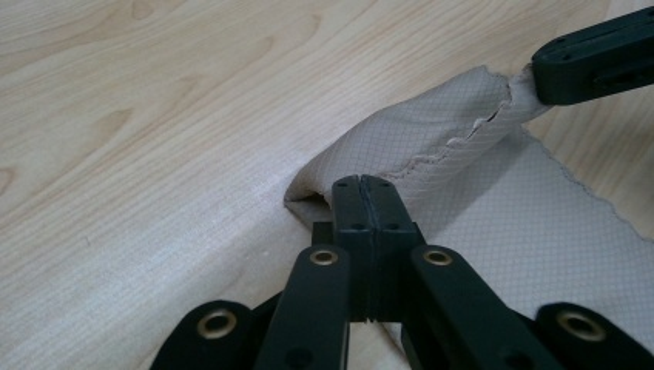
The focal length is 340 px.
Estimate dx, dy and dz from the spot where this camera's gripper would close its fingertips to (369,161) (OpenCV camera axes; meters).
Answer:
(0.005, -0.016, 0.006)

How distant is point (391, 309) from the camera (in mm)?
80

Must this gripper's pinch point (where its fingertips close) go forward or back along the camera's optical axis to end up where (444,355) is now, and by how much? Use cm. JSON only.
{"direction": "back", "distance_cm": 5.7}

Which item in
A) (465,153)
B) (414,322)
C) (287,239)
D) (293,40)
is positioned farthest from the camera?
(293,40)

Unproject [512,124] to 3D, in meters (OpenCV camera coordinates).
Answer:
(0.071, -0.024, 0.128)

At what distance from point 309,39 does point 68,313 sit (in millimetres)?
169

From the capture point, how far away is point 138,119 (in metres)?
0.155

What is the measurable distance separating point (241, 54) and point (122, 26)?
0.215ft

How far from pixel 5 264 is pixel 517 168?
0.222 meters

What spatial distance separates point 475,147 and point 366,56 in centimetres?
9.7

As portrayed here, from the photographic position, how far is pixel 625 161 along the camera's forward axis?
177 millimetres

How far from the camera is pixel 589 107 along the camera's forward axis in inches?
7.55

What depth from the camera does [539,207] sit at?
15.9 cm

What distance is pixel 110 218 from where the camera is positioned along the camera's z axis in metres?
0.135

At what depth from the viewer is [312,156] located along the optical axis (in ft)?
0.517

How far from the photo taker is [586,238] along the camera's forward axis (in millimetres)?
150

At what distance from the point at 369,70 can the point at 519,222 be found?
108 mm

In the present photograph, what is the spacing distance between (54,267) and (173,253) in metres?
0.042

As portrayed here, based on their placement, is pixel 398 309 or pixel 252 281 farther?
pixel 252 281

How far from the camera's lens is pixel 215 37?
182mm

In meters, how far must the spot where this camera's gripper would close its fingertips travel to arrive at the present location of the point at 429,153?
0.033

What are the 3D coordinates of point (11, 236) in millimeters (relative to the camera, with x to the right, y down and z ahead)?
(-121, 20, 128)

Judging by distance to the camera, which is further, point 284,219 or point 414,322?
point 284,219

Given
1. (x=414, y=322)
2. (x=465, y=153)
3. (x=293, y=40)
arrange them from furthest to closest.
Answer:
1. (x=293, y=40)
2. (x=465, y=153)
3. (x=414, y=322)

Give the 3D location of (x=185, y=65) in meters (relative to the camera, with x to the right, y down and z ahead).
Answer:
(-0.073, -0.062, 0.172)

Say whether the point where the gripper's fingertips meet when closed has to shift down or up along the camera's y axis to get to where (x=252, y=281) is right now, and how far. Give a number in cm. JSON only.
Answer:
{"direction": "down", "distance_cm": 3.0}

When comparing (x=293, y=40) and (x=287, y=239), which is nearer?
(x=287, y=239)
